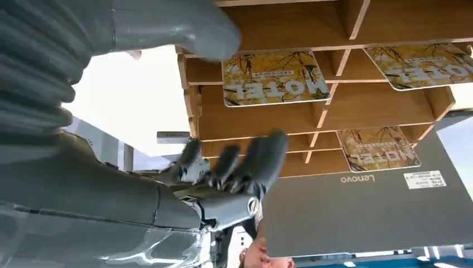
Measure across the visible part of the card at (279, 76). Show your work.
Actual size ~ 5.4 cm
Opposite edges: (222, 79), (322, 74)
Size in pixels = sqrt((322 - 222)**2 + (79 - 74)**2) = 100 px
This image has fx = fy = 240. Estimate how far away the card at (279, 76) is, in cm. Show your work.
Distance from the camera = focal length * actual size / size in pixels = 240 * 5.4 / 100 = 13.0 cm
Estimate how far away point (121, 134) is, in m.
0.483
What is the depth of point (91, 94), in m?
0.312
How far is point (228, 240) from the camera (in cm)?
199.6
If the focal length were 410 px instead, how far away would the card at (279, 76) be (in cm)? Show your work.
Distance from the camera = focal length * actual size / size in pixels = 410 * 5.4 / 100 = 22.1 cm
